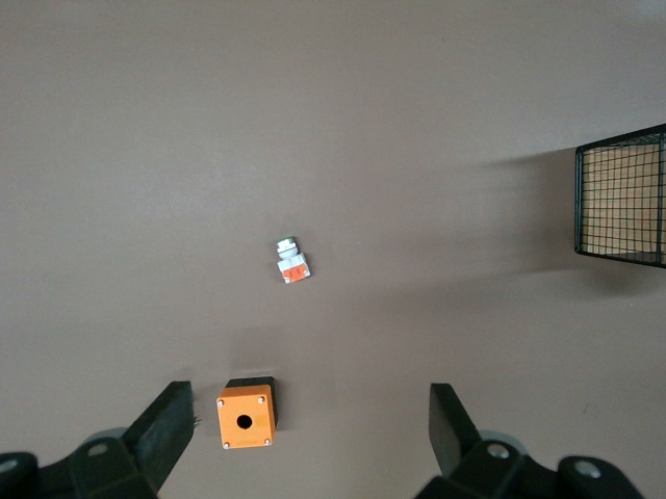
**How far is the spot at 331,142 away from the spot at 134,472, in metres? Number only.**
0.538

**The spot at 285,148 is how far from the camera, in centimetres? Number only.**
58.5

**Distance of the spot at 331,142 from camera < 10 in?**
No.

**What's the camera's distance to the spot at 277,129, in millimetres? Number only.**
582

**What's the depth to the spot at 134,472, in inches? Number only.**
3.5

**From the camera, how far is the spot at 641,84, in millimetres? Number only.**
574

